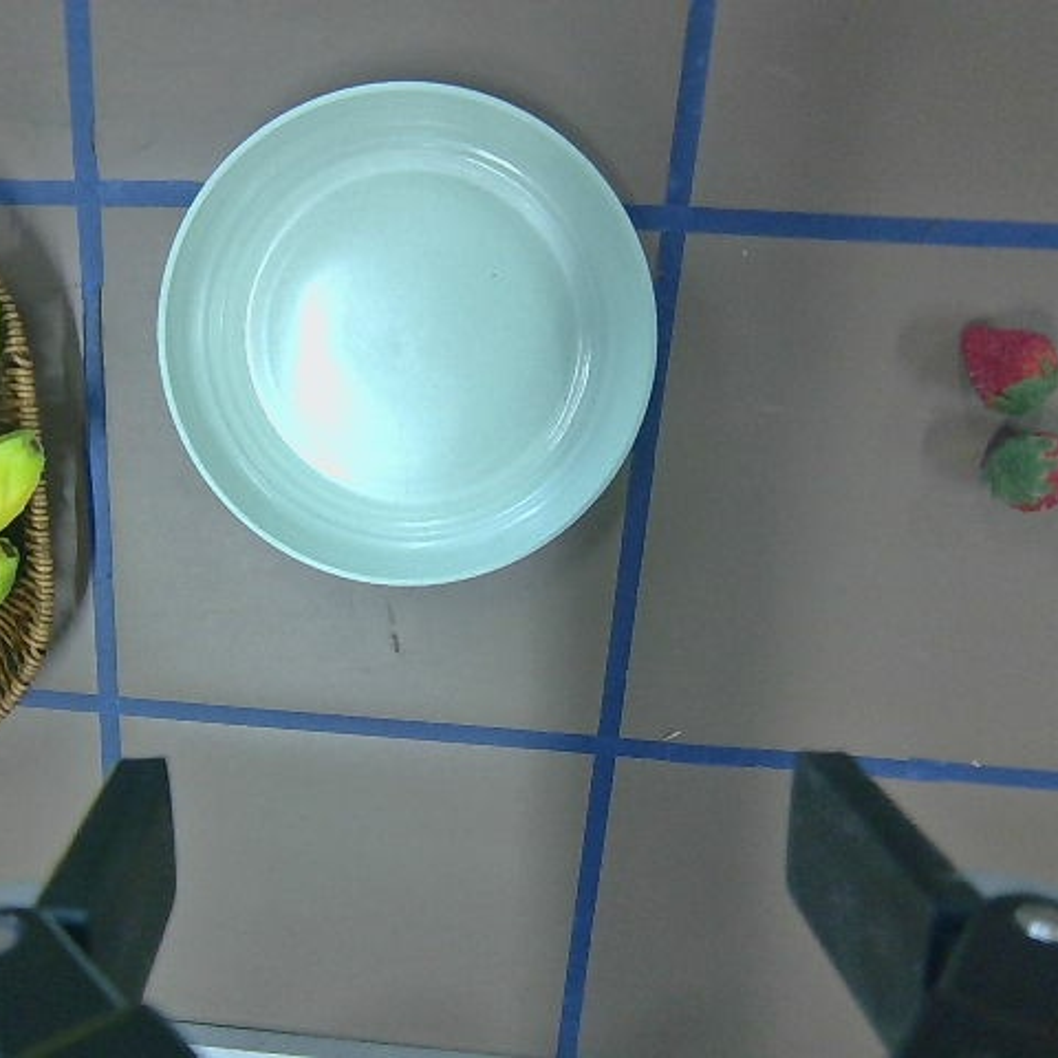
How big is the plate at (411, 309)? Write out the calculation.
True size ≈ 19.6 cm
Opposite edges: (407, 82), (407, 583)
Apparent size = 583 − 82 = 501 px
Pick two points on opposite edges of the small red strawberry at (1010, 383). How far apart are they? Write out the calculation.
True size ≈ 3.2 cm
Opposite edges: (1010, 329), (1010, 413)
Apparent size = 413 − 329 = 84 px
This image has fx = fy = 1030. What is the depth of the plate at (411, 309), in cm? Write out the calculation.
Distance from the camera = focal length × true size / apparent size = 1030 × 19.6 / 501 = 40.3 cm
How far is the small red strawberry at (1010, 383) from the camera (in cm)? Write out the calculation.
Distance from the camera = focal length × true size / apparent size = 1030 × 3.2 / 84 = 39.2 cm
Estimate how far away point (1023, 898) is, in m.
0.101
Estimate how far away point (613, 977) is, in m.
0.524
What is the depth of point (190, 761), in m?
0.503
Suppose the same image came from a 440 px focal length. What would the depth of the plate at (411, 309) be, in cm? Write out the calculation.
Distance from the camera = focal length × true size / apparent size = 440 × 19.6 / 501 = 17.2 cm
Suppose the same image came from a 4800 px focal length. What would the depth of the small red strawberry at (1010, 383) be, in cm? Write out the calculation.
Distance from the camera = focal length × true size / apparent size = 4800 × 3.2 / 84 = 182.9 cm
